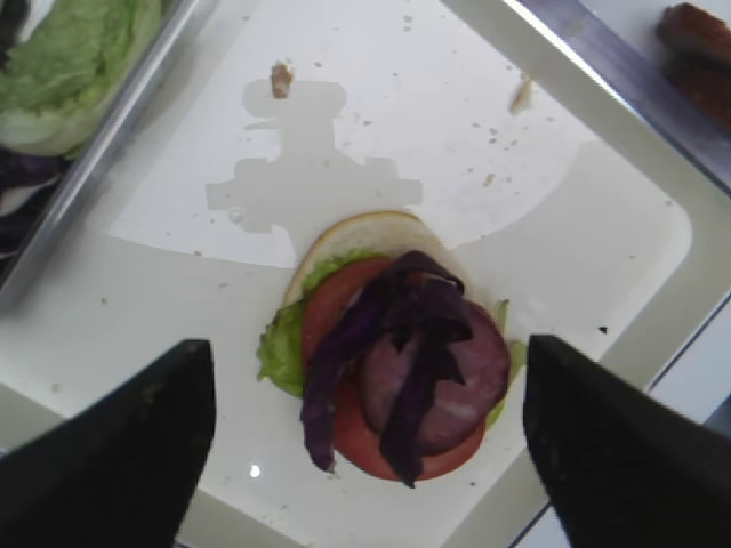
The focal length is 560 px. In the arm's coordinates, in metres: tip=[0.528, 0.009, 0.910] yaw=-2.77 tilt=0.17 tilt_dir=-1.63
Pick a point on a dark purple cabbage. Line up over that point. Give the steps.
Dark purple cabbage: pixel (425, 308)
Spot straight below the gripper: (349, 265)
Offset right in the picture ≈ 0.024 m
Offset up in the picture ≈ -0.008 m
Picture right, in the arm's axes = (cos(yaw), sin(yaw)) = (cos(-2.77), sin(-2.77)) = (-0.932, -0.363)
Picture up, in the arm's axes = (-sin(yaw), cos(yaw)) = (0.363, -0.932)
Move = offset right × picture right + offset up × picture up = 0.024 × (-0.932, -0.363) + (-0.008) × (0.363, -0.932) = (-0.025, -0.001) m
Target = tip + move = (0.528, 0.009) + (-0.025, -0.001) = (0.503, 0.008) m
Length of the move = √((-0.025)² + (-0.001)²) = 0.025 m
Lined up before the move (within 0.02 m)? 0.025 ≥ 0.02, so no
